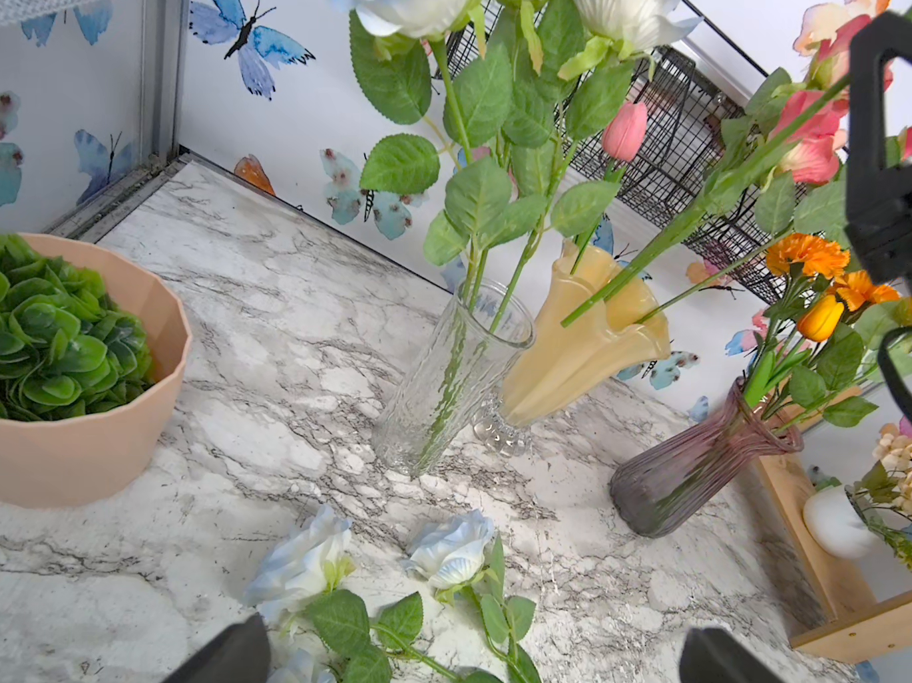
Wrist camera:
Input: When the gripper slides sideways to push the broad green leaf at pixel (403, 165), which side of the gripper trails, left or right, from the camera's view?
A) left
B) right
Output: B
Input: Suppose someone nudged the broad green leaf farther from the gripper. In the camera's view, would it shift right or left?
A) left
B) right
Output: A
